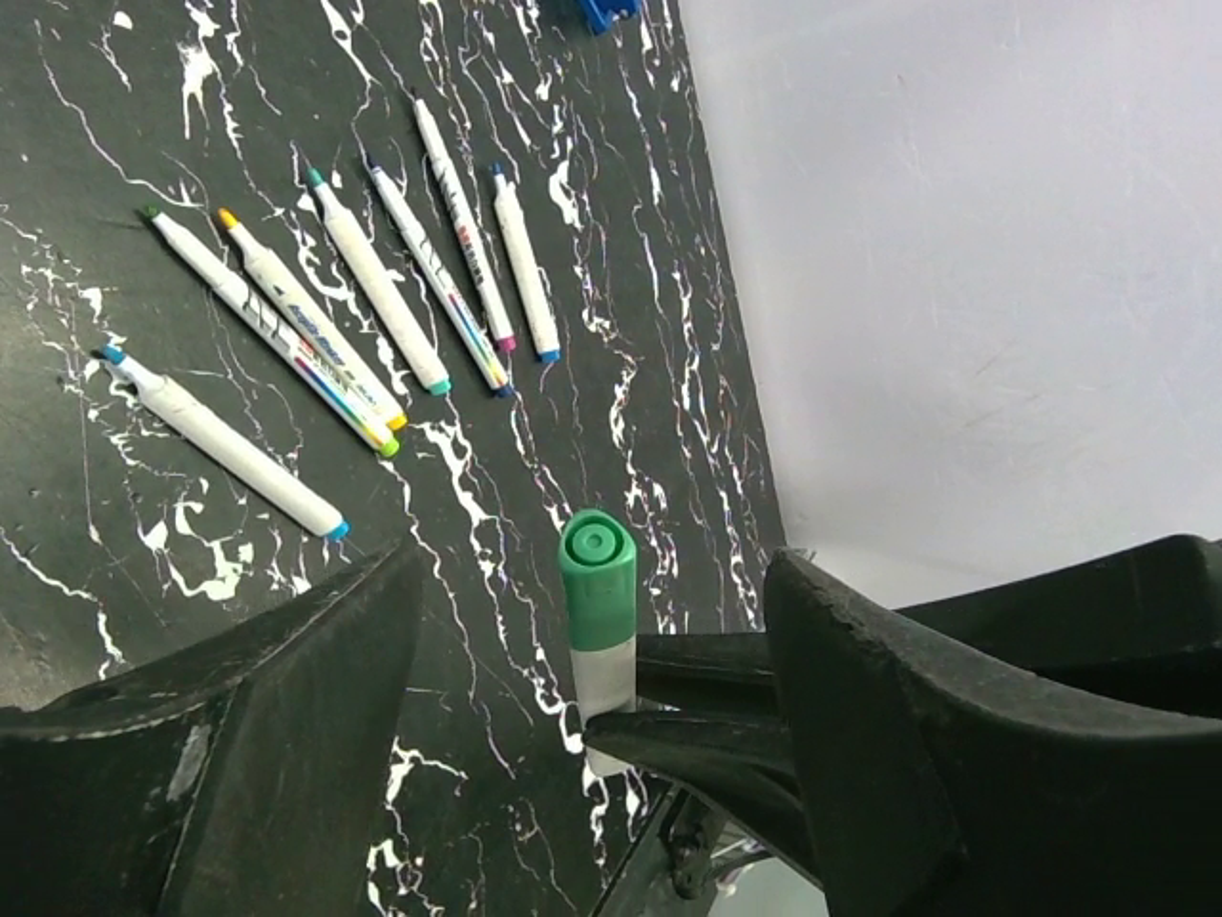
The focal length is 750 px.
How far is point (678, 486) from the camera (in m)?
0.58
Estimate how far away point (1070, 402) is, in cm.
63.0
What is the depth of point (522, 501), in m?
0.42
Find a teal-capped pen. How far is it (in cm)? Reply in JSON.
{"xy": [596, 545], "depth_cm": 11.7}
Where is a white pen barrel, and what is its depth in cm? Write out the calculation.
Pixel: (214, 438)
Opposite edges: (158, 392), (335, 531)
Apparent size = sqrt((335 - 158)**2 + (531 - 392)**2) = 225 px
True size ~ 8.5 cm
Depth = focal length * true size / apparent size = 750 * 8.5 / 225 = 28.3 cm
